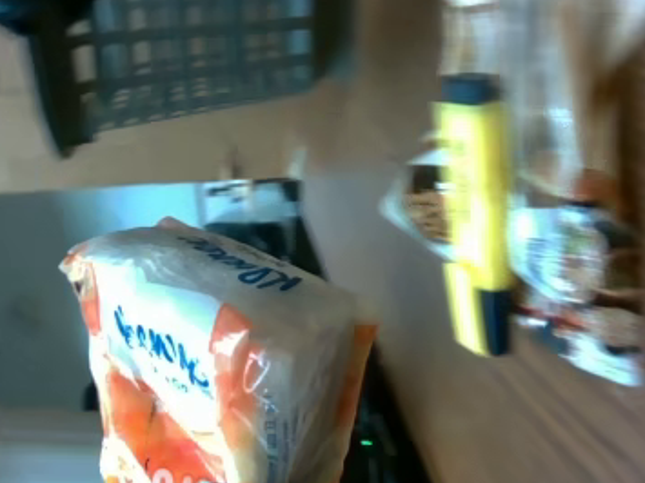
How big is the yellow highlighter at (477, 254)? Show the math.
True size ≈ 11.3 cm
Opposite edges: (468, 74), (483, 355)
Size in pixels = √((483 - 468)² + (355 - 74)²) = 281 px
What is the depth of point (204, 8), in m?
0.493
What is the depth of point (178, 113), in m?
0.547
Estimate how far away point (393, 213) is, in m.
0.306
